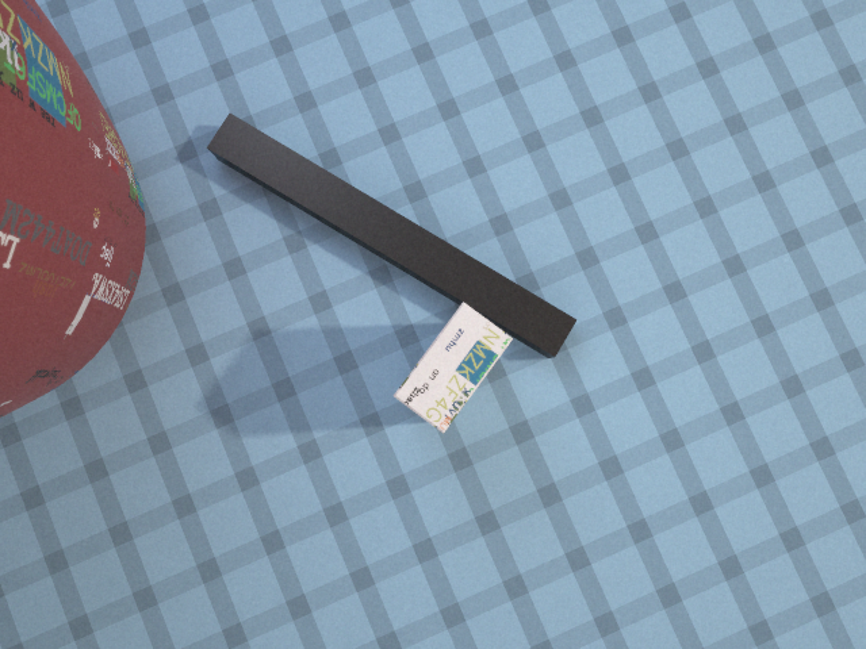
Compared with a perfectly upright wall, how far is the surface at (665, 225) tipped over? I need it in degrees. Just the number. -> 90
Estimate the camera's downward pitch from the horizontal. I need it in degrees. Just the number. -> 85
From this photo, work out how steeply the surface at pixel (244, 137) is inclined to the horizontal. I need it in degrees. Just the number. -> 0
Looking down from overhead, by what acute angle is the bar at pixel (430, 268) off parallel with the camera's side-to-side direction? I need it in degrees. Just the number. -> 31
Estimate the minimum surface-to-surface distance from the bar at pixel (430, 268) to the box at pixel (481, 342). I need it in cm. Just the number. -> 0.9
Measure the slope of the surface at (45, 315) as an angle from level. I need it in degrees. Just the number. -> 81
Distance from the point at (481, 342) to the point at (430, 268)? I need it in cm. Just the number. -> 8.2
